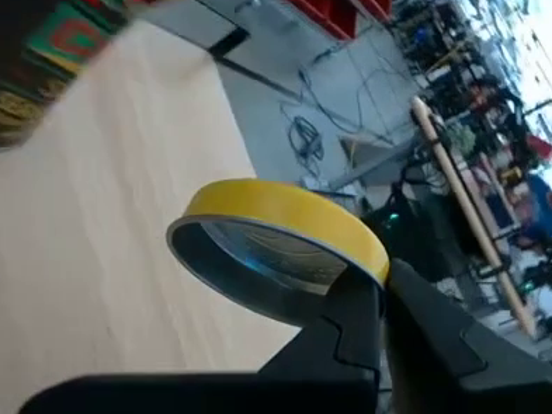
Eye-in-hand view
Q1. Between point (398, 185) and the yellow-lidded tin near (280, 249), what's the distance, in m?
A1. 2.42 m

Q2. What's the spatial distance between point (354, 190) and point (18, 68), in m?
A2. 3.04 m

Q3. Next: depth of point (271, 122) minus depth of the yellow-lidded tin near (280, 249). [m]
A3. 2.43 m

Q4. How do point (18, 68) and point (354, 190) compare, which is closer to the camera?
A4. point (18, 68)

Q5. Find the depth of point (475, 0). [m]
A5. 3.42 m

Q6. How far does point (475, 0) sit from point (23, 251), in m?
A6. 4.04 m

